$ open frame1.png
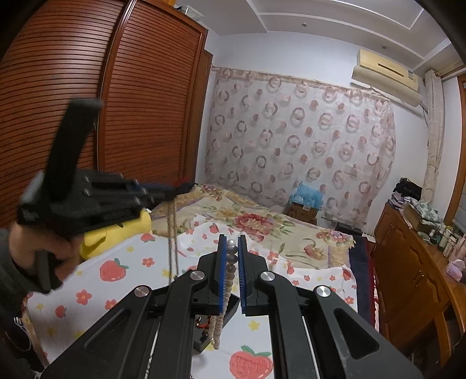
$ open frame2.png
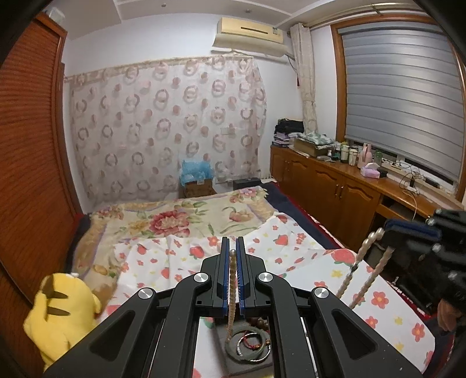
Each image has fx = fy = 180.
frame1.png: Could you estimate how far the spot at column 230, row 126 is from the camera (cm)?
About 213 cm.
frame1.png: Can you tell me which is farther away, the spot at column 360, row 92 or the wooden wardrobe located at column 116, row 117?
The spot at column 360, row 92.
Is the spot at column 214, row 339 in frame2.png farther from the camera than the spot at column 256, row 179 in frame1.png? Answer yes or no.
No.
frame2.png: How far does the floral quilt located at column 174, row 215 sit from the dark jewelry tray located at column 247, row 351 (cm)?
About 104 cm.
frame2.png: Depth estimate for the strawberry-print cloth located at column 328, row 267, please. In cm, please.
About 39 cm.
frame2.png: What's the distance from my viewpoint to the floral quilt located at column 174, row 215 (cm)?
About 116 cm.
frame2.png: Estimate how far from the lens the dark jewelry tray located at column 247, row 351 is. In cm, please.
About 23 cm.
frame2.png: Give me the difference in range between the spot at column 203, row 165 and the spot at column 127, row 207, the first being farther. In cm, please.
About 82 cm.
